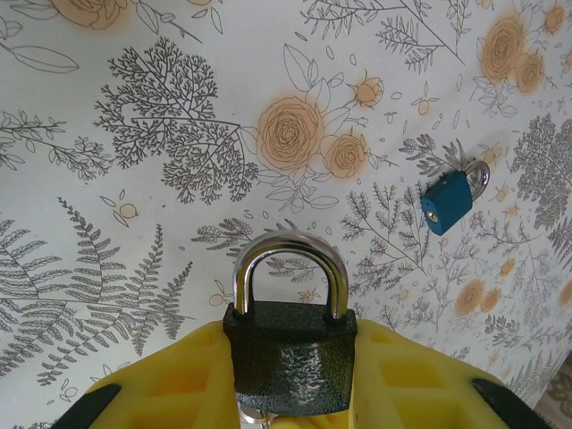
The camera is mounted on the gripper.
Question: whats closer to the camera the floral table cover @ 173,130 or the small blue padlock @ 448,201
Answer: The floral table cover.

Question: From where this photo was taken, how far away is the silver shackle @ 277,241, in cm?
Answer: 8.1 centimetres.

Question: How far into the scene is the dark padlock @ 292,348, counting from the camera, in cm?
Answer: 8.1 centimetres.

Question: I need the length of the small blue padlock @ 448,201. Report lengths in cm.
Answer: 6.4 centimetres.

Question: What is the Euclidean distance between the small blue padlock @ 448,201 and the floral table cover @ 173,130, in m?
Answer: 0.192 metres.

